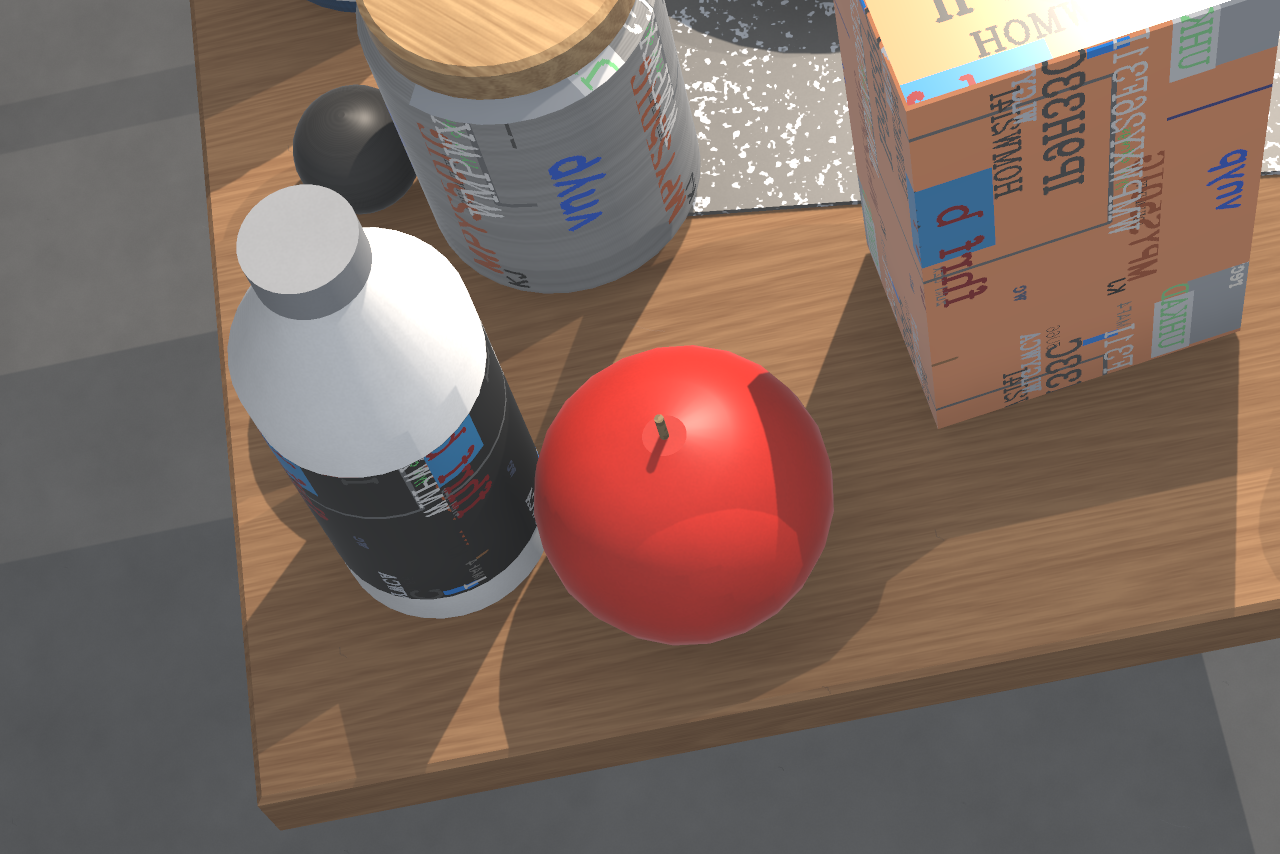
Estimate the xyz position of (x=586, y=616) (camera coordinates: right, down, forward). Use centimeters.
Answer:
(-1.5, 5.4, 73.5)

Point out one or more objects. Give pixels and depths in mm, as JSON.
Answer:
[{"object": "bottle", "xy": [384, 404], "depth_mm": 634}]

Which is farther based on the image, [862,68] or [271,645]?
[271,645]

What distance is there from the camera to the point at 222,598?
5.073 feet

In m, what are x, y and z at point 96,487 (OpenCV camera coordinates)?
(-0.338, 0.038, 1.592)

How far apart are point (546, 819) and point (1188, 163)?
879 mm

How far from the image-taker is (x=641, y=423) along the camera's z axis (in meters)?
0.68

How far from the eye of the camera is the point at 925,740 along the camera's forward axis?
144.3 centimetres

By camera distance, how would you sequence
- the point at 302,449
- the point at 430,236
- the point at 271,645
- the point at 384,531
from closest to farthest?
the point at 302,449 → the point at 384,531 → the point at 271,645 → the point at 430,236

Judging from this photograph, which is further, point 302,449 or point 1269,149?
point 1269,149

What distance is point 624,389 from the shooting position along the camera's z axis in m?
0.68

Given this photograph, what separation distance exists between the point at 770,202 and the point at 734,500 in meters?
0.15

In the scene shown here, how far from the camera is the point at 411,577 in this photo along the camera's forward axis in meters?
0.71

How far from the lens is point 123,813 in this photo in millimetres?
1495

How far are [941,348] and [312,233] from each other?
0.18m

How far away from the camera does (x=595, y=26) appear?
67.6cm

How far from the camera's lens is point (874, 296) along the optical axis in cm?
76.7

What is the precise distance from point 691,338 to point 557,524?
0.351 ft
